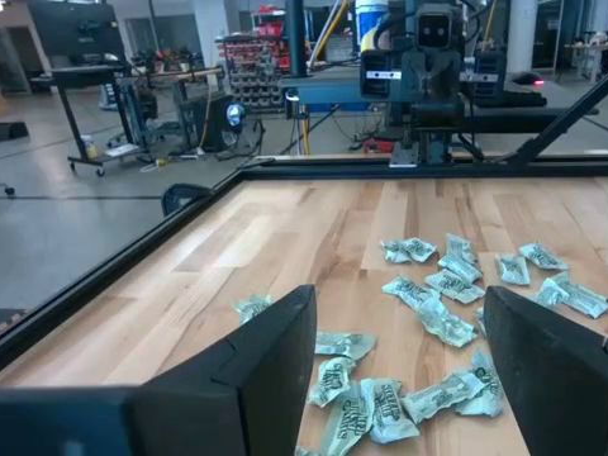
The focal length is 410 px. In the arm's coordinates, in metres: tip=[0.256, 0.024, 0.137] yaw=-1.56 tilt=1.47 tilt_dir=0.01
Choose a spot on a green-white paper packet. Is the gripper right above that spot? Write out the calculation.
Green-white paper packet: pixel (331, 385)
Where the gripper would land: below the image
Gap right in the image: about -0.038 m
Gap up in the image: about 0.097 m
Image right, in the arm's axes = (cos(yaw), sin(yaw)) = (cos(-1.56), sin(-1.56)) = (0.011, -1.000)
Image up, in the arm's axes = (-sin(yaw), cos(yaw)) = (1.000, 0.011)
Move = gap right * image right + gap up * image up = -0.038 * (0.011, -1.000) + 0.097 * (1.000, 0.011) = (0.097, 0.039) m
Target = tip + move = (0.256, 0.024) + (0.097, 0.039) = (0.353, 0.063) m
Length of the move = sqrt(0.097^2 + 0.039^2) = 0.105 m
Lined up (within 0.02 m)? 0.105 >= 0.02, so no
